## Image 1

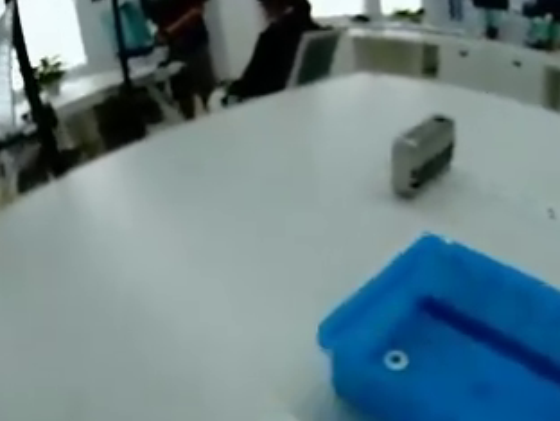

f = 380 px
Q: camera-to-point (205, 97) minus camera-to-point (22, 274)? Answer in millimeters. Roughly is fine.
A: ~2036 mm
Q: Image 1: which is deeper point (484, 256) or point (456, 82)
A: Point (456, 82)
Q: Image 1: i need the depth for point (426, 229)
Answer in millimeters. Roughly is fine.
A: ~350 mm
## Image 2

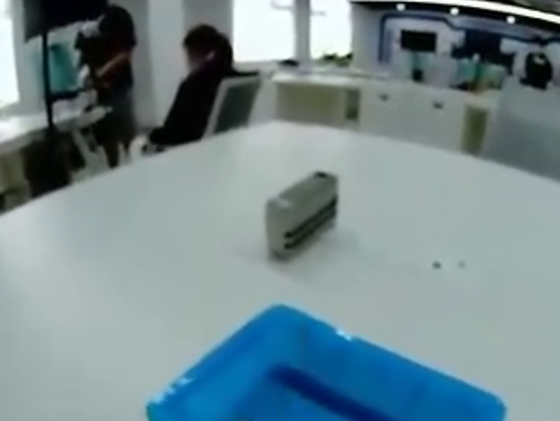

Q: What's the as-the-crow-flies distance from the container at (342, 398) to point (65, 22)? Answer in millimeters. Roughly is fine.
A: ~1709 mm
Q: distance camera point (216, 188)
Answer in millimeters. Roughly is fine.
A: ~631 mm
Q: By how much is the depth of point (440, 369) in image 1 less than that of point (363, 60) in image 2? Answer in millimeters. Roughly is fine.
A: 5576 mm
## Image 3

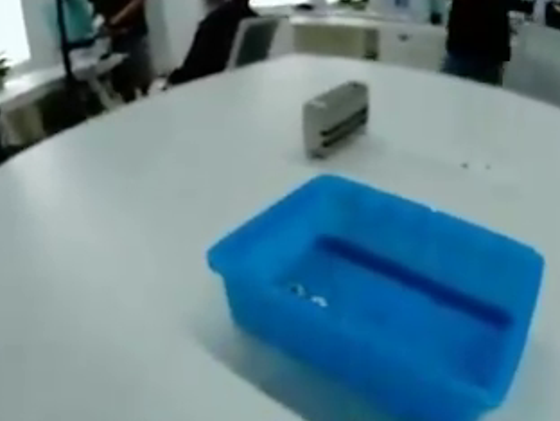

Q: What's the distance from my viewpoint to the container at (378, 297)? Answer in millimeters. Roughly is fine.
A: ~244 mm
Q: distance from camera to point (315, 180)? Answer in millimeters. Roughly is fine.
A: ~275 mm
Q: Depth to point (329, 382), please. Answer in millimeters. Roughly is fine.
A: ~193 mm
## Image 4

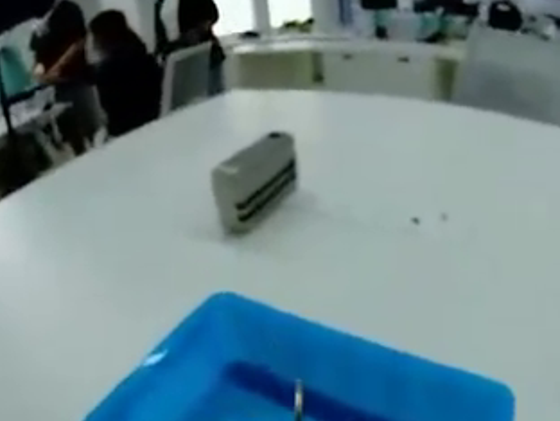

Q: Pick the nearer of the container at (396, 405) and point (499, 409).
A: Point (499, 409)
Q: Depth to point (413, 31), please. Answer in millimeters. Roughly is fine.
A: ~4291 mm
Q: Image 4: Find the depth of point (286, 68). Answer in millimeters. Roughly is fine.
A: ~3263 mm
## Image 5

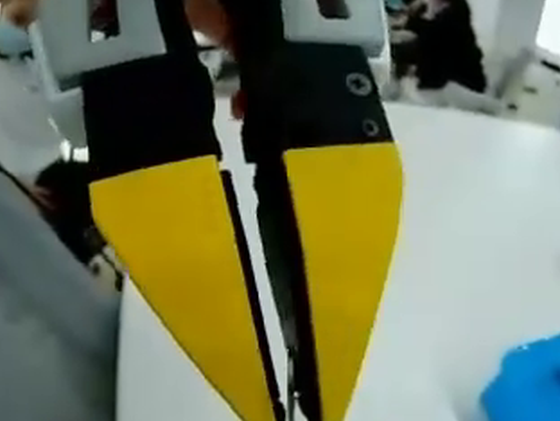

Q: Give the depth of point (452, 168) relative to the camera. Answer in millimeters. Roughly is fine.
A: ~547 mm
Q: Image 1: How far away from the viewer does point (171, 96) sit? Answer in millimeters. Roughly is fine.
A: ~2246 mm
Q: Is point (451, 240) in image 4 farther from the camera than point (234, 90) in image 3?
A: No
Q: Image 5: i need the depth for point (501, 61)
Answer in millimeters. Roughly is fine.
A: ~2869 mm
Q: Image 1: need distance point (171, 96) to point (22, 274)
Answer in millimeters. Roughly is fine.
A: ~2075 mm
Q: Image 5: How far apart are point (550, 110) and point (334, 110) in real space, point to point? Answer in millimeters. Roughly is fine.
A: ~3356 mm
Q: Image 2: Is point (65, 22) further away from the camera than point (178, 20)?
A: No
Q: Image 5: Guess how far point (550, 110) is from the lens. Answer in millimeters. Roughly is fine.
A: ~2476 mm
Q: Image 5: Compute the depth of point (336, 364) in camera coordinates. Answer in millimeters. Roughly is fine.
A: ~75 mm
